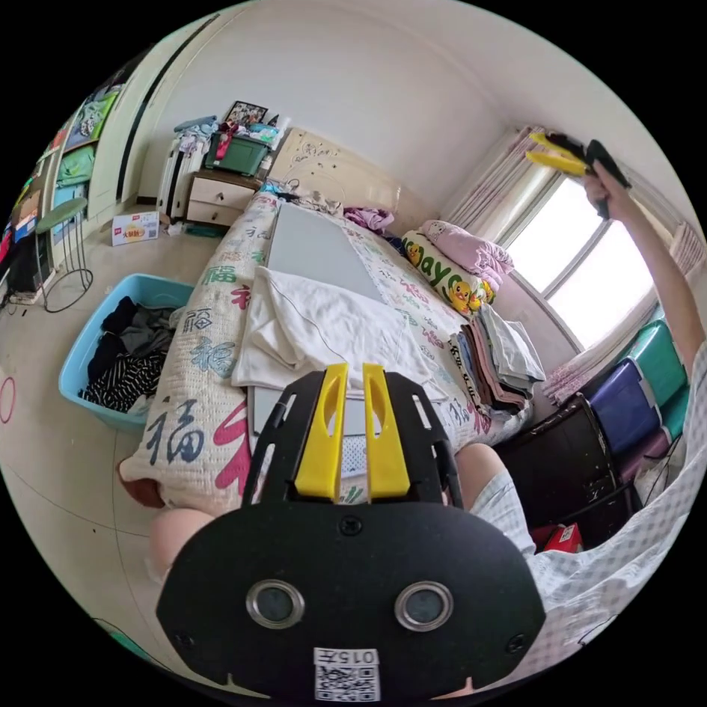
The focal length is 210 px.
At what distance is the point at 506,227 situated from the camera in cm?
152.0

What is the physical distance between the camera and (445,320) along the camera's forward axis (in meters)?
1.085

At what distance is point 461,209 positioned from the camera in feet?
5.782

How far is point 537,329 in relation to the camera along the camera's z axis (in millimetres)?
1274

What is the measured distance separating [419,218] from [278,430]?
277.4 centimetres

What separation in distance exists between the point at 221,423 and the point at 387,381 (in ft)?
0.819

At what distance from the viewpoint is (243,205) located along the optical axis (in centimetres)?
121.4

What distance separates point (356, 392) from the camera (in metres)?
0.382

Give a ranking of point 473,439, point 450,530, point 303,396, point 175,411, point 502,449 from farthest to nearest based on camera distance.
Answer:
point 502,449 → point 473,439 → point 175,411 → point 303,396 → point 450,530

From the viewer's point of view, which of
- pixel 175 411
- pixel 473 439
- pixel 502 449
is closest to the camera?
pixel 175 411

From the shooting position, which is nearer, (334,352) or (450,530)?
(450,530)

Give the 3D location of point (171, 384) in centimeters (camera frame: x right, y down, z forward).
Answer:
(-27.4, 4.5, 24.3)

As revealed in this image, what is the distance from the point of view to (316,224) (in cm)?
110.0

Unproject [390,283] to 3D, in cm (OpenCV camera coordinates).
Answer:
(18.4, -35.5, 101.4)

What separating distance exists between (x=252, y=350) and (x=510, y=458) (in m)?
1.291

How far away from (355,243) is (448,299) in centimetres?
77.4

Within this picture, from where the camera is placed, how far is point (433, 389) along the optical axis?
539 mm

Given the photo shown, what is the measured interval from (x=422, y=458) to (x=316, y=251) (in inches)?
34.25

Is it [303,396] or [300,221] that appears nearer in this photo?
[303,396]

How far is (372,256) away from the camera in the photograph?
1227 mm

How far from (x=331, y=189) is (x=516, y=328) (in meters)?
1.937

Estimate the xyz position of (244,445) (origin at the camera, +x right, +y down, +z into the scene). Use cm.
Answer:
(-14.5, 12.0, 23.9)

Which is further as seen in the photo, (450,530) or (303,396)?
(303,396)
